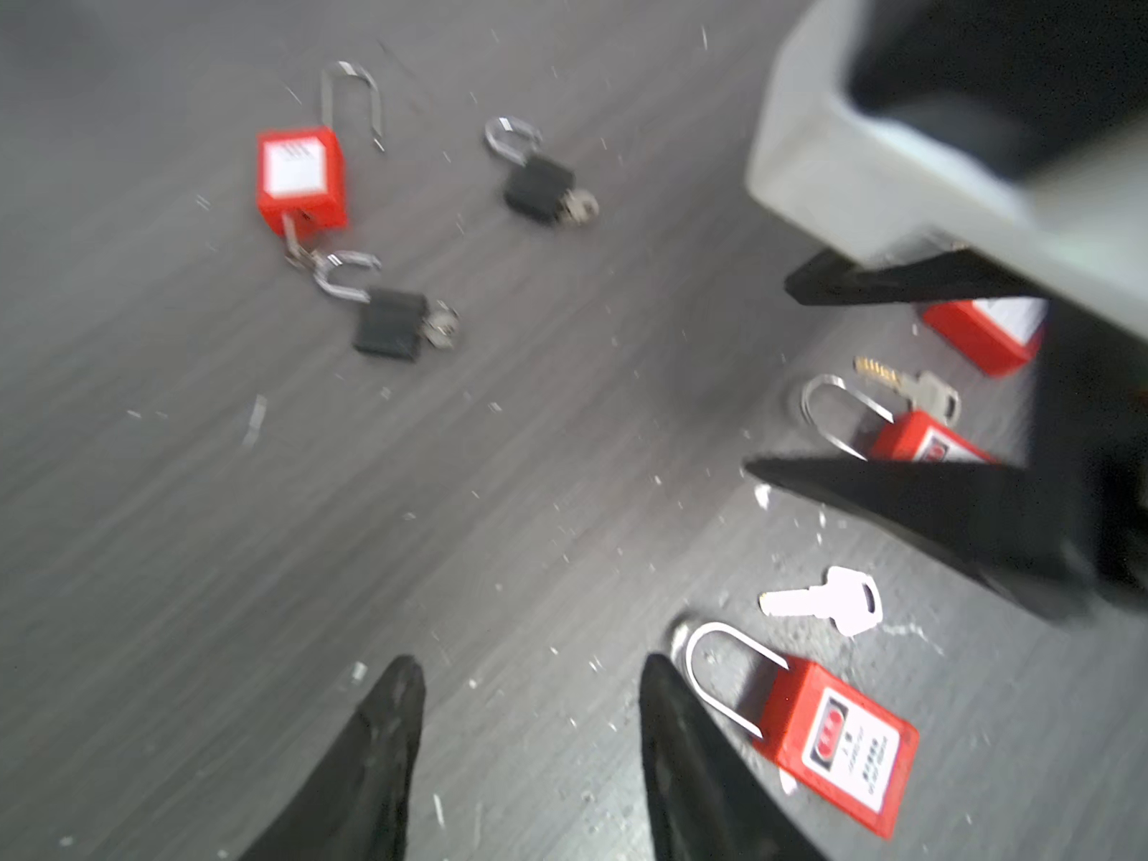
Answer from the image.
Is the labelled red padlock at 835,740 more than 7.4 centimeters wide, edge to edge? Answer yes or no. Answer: No.
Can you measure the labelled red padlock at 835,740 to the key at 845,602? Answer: Just about 5.5 centimeters.
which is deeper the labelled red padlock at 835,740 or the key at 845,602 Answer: The key is more distant.
